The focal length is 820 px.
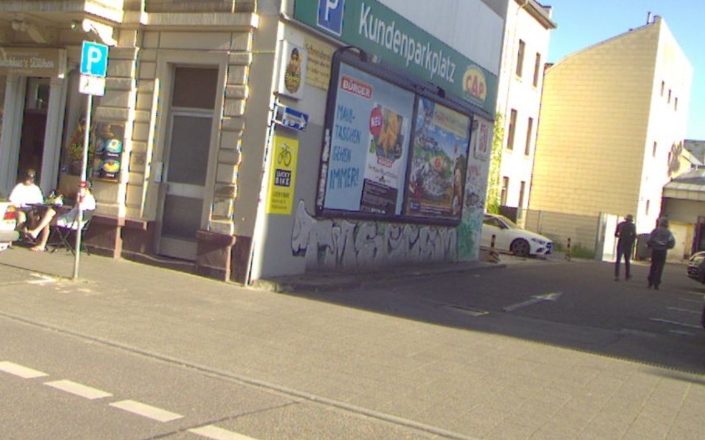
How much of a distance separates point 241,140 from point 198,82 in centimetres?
143

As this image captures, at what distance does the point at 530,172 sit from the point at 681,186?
433 inches

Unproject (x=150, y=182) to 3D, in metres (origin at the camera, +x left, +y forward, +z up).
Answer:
(3.46, 13.84, 0.63)

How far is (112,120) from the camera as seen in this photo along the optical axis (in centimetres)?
1405

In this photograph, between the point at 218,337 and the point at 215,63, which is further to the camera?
the point at 215,63

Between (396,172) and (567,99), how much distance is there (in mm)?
31282

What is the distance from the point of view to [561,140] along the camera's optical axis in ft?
152

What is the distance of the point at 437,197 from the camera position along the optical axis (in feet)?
64.8

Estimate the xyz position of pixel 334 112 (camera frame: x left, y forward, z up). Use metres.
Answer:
(0.35, 14.56, 1.84)

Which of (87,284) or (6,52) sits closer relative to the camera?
(87,284)

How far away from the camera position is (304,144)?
45.9ft

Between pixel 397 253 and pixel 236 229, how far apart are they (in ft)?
19.1

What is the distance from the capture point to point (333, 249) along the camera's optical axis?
15.3 metres

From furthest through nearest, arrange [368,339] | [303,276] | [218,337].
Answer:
[303,276], [368,339], [218,337]

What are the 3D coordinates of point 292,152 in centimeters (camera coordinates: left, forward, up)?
(102, 1361, 107)

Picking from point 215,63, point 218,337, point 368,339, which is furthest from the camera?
point 215,63

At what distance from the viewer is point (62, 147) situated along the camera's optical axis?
15027 millimetres

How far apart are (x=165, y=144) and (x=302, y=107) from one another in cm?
245

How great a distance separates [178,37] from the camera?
44.7ft

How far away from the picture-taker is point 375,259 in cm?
1711

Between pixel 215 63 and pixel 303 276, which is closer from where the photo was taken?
pixel 215 63

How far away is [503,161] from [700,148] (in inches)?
1320

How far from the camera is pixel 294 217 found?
547 inches
